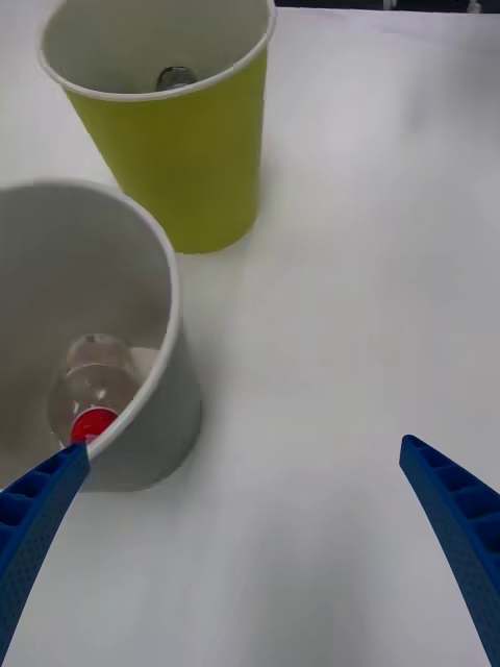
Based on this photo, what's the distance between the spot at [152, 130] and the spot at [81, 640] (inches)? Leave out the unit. 17.5
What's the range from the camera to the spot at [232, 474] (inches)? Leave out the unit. 15.9
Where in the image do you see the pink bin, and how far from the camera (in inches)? Not in this picture.
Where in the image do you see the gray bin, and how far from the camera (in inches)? [156, 416], 10.1 inches
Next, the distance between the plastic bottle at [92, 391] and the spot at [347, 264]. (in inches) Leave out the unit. 12.7
